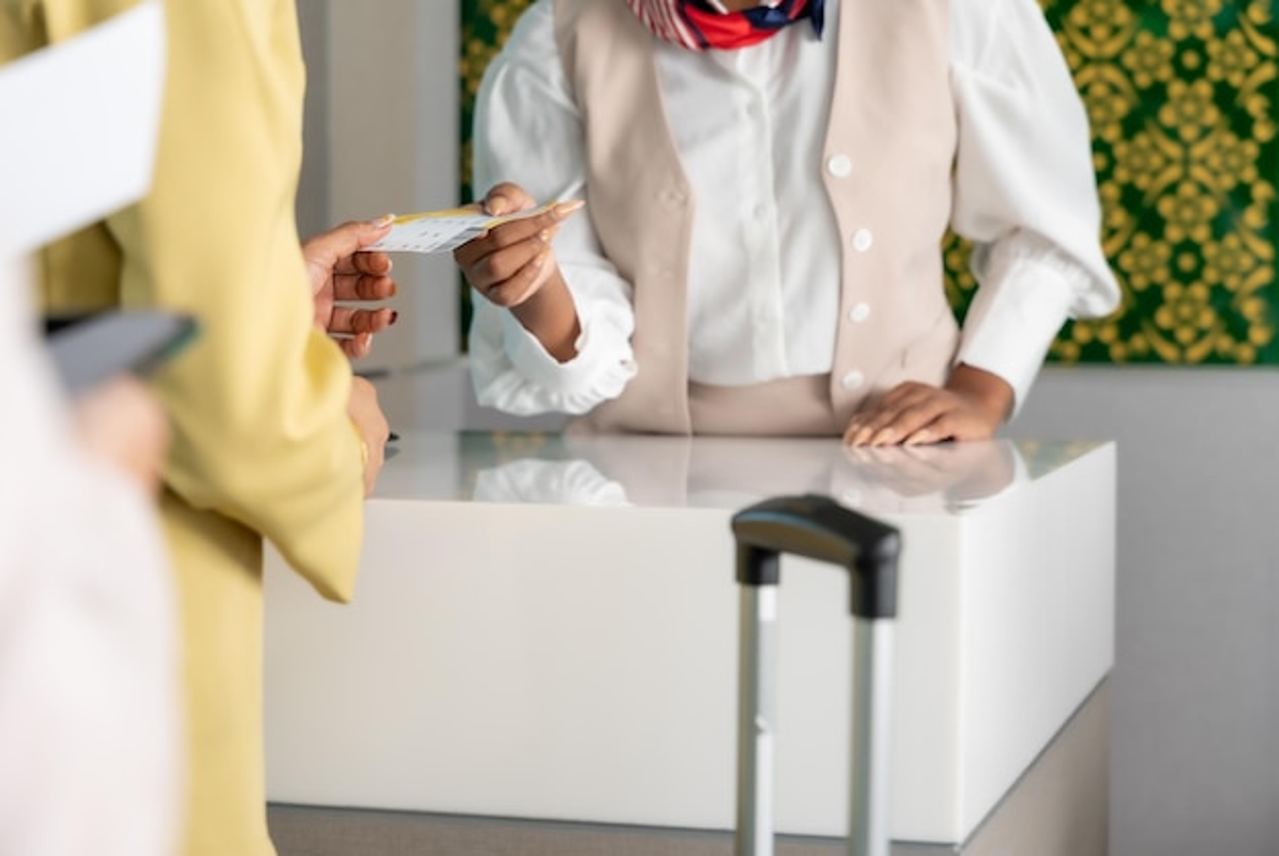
Would point (526,519) be more than 6 m from the camera in this shot? Yes or no?
No.
The suitcase handle grip closer than 5.6 m to the lens? Yes or no?
Yes.
Verify: point (626,705) has smaller depth from the camera than point (150,681). Yes or no?
No.
Can you tell if point (262,199) is more than 1 m away from the camera? Yes or no?
Yes.
In the actual world, the suitcase handle grip at (820,544) is how far from point (626,705) (m)?
0.59
Calculate the distance from point (150,681) to point (526,519). I need it in m.
1.17
